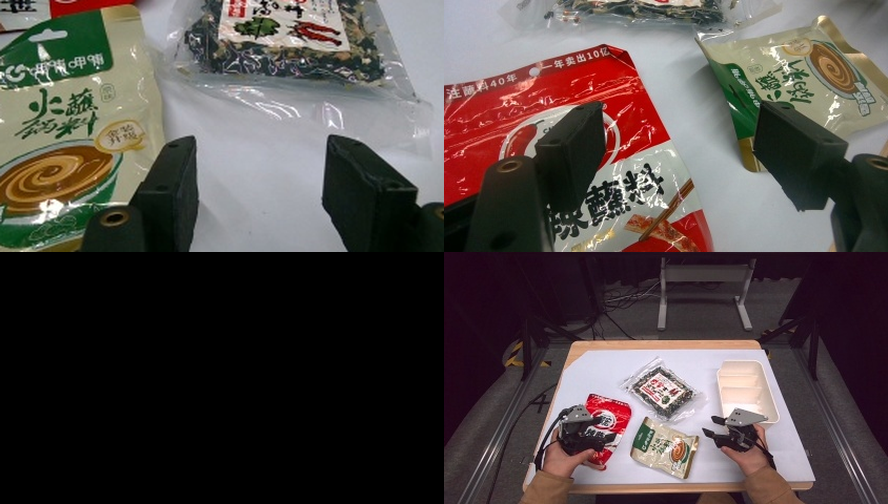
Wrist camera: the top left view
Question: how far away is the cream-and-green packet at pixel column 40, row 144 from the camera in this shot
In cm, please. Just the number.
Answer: 17.5

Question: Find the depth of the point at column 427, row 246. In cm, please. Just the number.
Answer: 6.0

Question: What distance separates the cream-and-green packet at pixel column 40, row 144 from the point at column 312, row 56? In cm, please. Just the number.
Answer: 18.3

